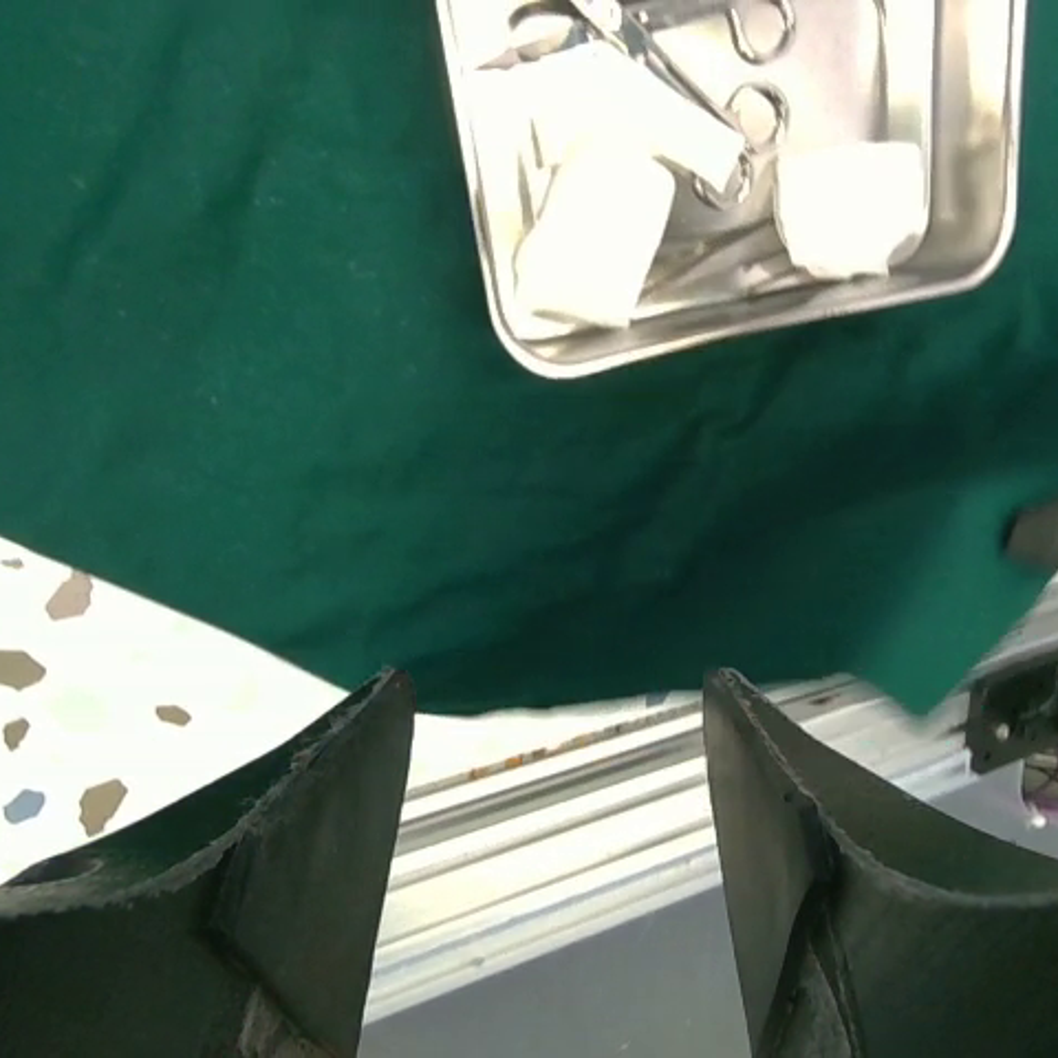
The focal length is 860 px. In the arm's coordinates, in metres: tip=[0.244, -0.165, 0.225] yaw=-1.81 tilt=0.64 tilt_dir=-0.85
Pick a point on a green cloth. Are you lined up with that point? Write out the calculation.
Green cloth: at (199, 362)
Going straight down, the gripper lands at: (363, 436)
Gap right in the picture: about -0.054 m
Gap up in the picture: about 0.032 m
Picture right, in the arm's axes = (cos(yaw), sin(yaw)) = (cos(-1.81), sin(-1.81)) = (-0.237, -0.972)
Picture up, in the arm's axes = (-sin(yaw), cos(yaw)) = (0.972, -0.237)
Move = gap right * picture right + gap up * picture up = -0.054 * (-0.237, -0.972) + 0.032 * (0.972, -0.237) = (0.044, 0.045) m
Target = tip + move = (0.244, -0.165) + (0.044, 0.045) = (0.288, -0.120) m
Distance to move = sqrt(0.044^2 + 0.045^2) = 0.063 m
Lined up (within 0.02 m)? 0.063 >= 0.02, so no
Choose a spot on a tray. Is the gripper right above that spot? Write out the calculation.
Tray: at (909, 71)
Going straight down, the gripper lands at: (363, 436)
Gap right in the picture: about 0.239 m
Gap up in the picture: about 0.145 m
Picture right, in the arm's axes = (cos(yaw), sin(yaw)) = (cos(-1.81), sin(-1.81)) = (-0.237, -0.972)
Picture up, in the arm's axes = (-sin(yaw), cos(yaw)) = (0.972, -0.237)
Move = gap right * picture right + gap up * picture up = 0.239 * (-0.237, -0.972) + 0.145 * (0.972, -0.237) = (0.084, -0.267) m
Target = tip + move = (0.244, -0.165) + (0.084, -0.267) = (0.328, -0.432) m
Distance to move = sqrt(0.084^2 + (-0.267)^2) = 0.280 m
Lined up (within 0.02 m)? 0.280 >= 0.02, so no
